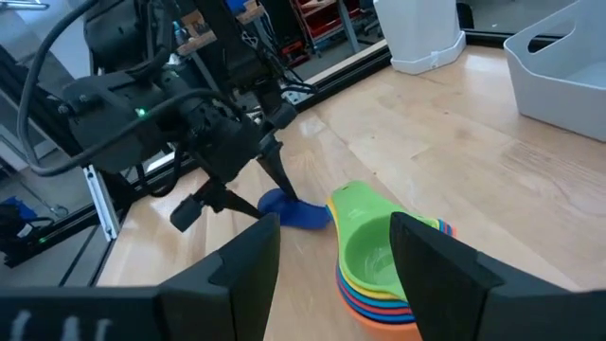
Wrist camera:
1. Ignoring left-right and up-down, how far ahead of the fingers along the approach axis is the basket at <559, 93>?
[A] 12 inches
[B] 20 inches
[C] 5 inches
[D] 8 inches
[D]
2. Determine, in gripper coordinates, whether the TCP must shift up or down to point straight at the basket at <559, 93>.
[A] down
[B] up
[B]
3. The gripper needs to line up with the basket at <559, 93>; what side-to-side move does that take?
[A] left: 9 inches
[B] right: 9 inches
[B]
